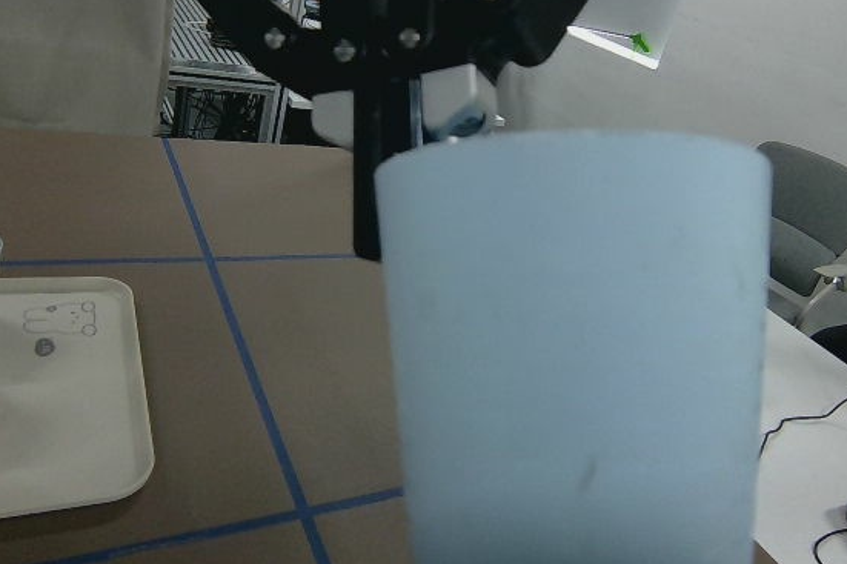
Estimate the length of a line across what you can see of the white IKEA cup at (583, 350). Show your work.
Physical span: about 6.4 cm
Edge pixels: (392, 350), (761, 350)
Span in pixels = 761 - 392 = 369 px
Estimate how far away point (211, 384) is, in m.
0.68
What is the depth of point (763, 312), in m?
0.13
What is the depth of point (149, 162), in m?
1.10
